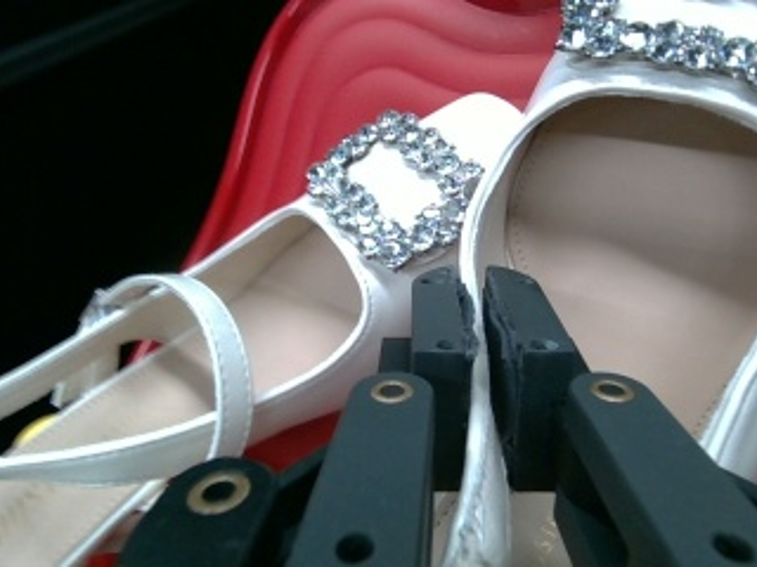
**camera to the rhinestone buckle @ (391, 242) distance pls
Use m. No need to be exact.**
0.14 m from the camera.

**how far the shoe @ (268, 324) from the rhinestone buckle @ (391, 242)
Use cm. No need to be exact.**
About 7 cm.

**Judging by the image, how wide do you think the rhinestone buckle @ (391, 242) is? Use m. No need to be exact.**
Best guess: 0.04 m.

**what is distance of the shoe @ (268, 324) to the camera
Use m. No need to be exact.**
Its depth is about 0.19 m.

